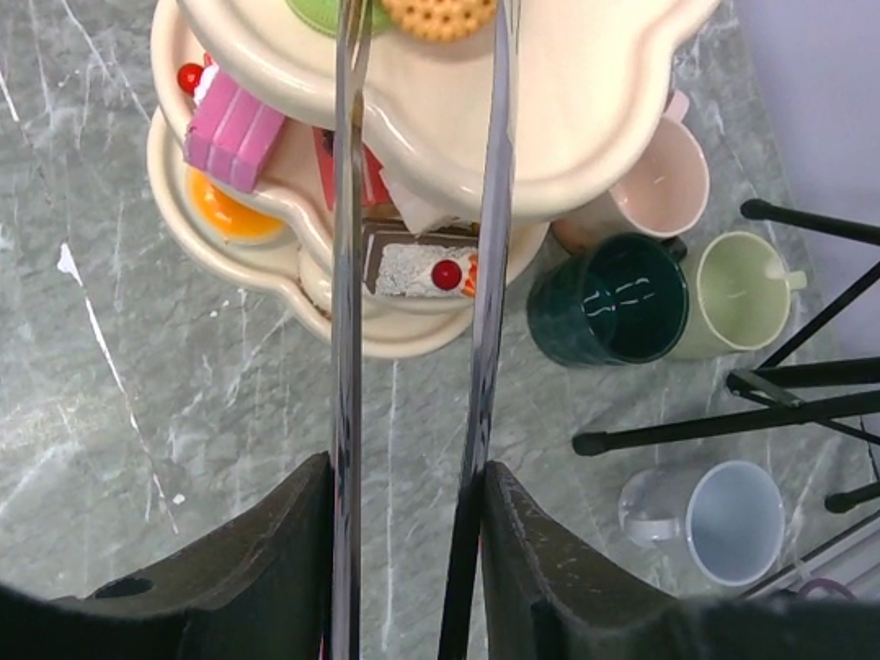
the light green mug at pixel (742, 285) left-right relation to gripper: right
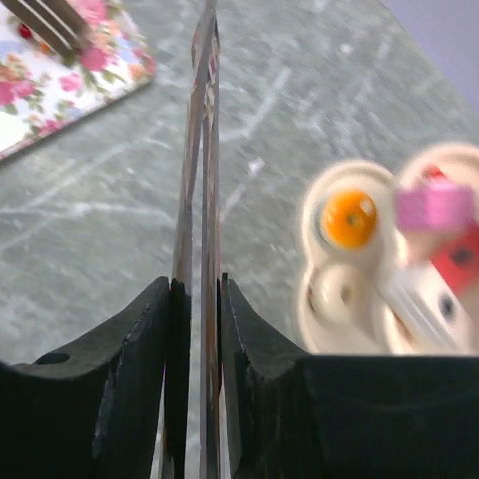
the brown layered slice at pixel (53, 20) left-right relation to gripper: left
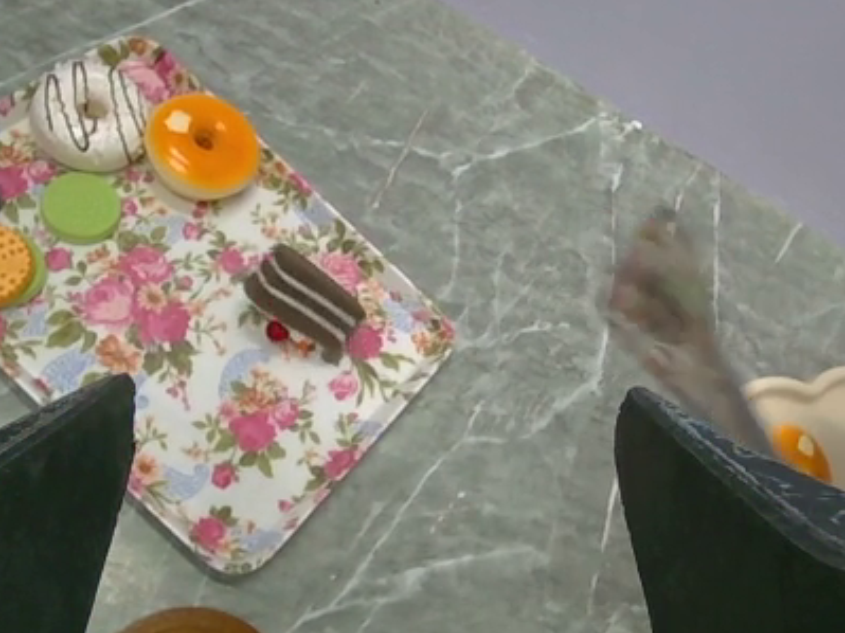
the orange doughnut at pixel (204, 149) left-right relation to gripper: left
